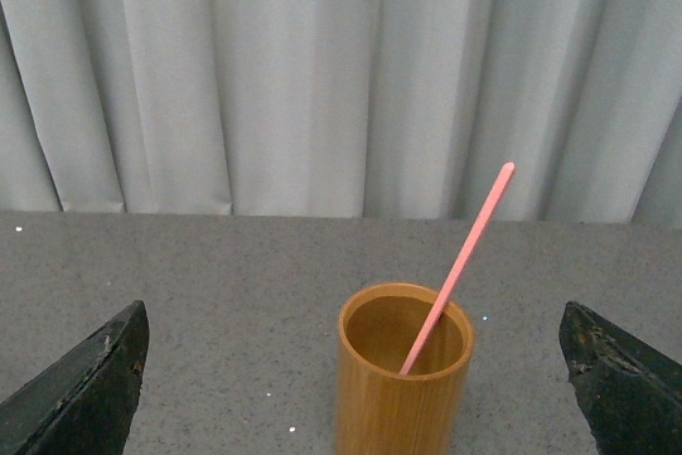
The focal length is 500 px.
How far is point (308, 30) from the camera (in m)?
0.528
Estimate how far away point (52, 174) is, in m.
0.626
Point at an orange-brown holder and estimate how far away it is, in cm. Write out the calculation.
Pixel: (402, 386)
Edges: (337, 388), (461, 392)
Apparent size = √((461 - 337)² + (392 - 388)²) = 124 px
Real size ≈ 7.5 cm
Distance from the camera = focal length · real size / apparent size = 500 · 7.5 / 124 = 30.2 cm
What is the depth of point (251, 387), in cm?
42.3
